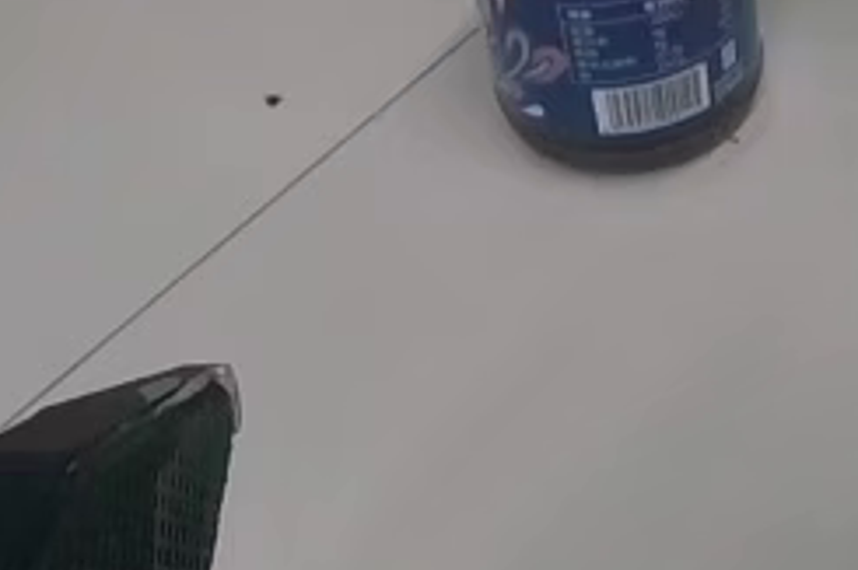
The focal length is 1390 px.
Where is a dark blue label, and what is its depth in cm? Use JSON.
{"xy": [604, 61], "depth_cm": 26.5}
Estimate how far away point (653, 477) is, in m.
0.24
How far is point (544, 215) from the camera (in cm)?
29.0
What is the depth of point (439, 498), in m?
0.25
